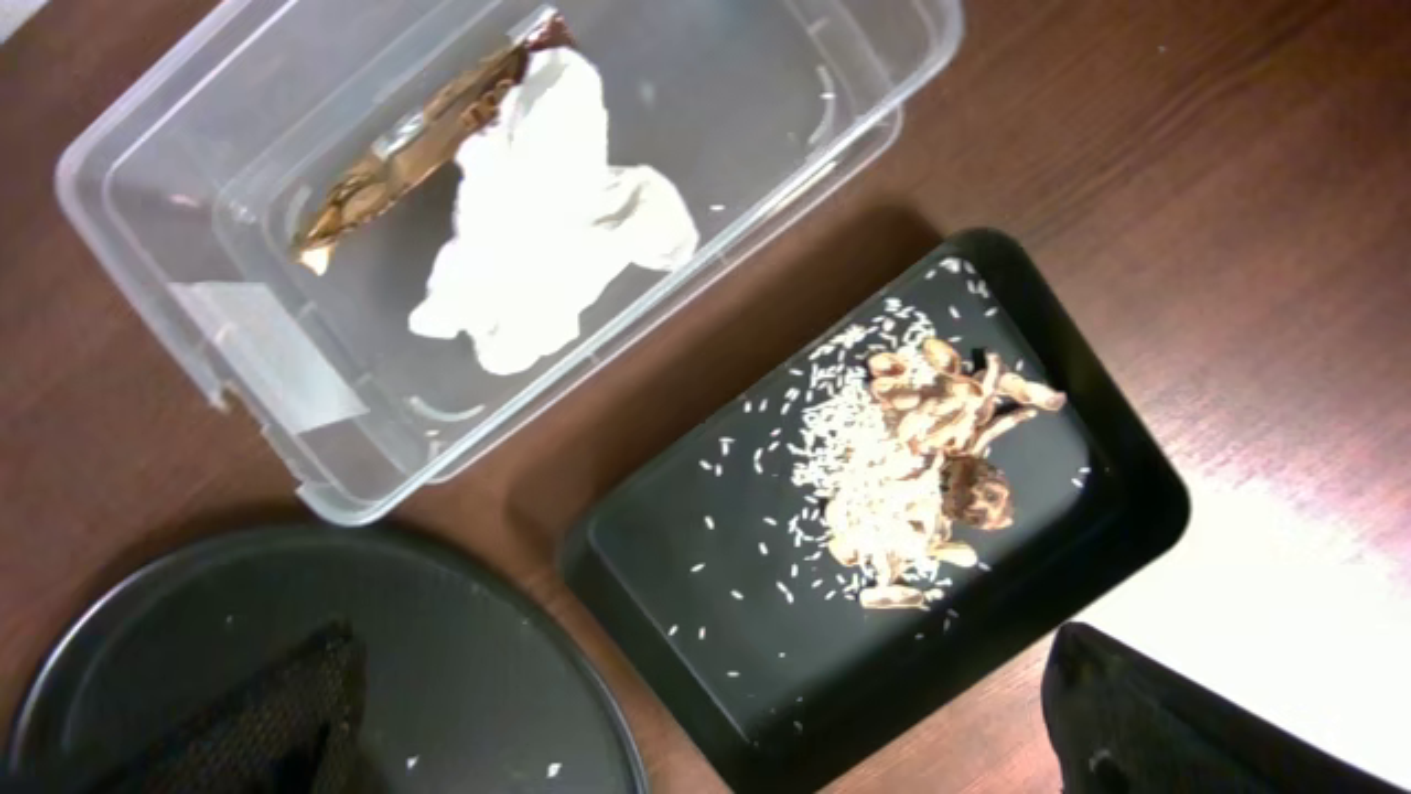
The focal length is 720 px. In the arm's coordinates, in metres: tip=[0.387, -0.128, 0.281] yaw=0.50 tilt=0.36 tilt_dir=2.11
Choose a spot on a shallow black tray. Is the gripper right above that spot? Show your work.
Shallow black tray: at (810, 676)
Spot straight below the gripper: (710, 423)
Gap right in the image ≈ 0.055 m
Gap up in the image ≈ -0.139 m
Image right, in the arm's axes = (cos(yaw), sin(yaw)) = (cos(0.50), sin(0.50)) = (0.878, 0.479)
Image up, in the arm's axes = (-sin(yaw), cos(yaw)) = (-0.479, 0.878)
Move = gap right × image right + gap up × image up = 0.055 × (0.878, 0.479) + (-0.139) × (-0.479, 0.878) = (0.115, -0.096) m
New position = tip + move = (0.387, -0.128) + (0.115, -0.096) = (0.502, -0.224) m
Distance to move = √(0.115² + (-0.096)²) = 0.150 m
Lined up (within 0.02 m)? 0.150 ≥ 0.02, so no
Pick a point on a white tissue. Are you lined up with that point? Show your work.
White tissue: at (561, 219)
Spot straight below the gripper: (710, 423)
Gap right in the image ≈ -0.070 m
Gap up in the image ≈ 0.100 m
Image right, in the arm's axes = (cos(yaw), sin(yaw)) = (cos(0.50), sin(0.50)) = (0.878, 0.479)
Image up, in the arm's axes = (-sin(yaw), cos(yaw)) = (-0.479, 0.878)
Move = gap right × image right + gap up × image up = -0.070 × (0.878, 0.479) + 0.100 × (-0.479, 0.878) = (-0.109, 0.054) m
New position = tip + move = (0.387, -0.128) + (-0.109, 0.054) = (0.278, -0.074) m
Distance to move = √((-0.109)² + 0.054²) = 0.122 m
Lined up (within 0.02 m)? 0.122 ≥ 0.02, so no
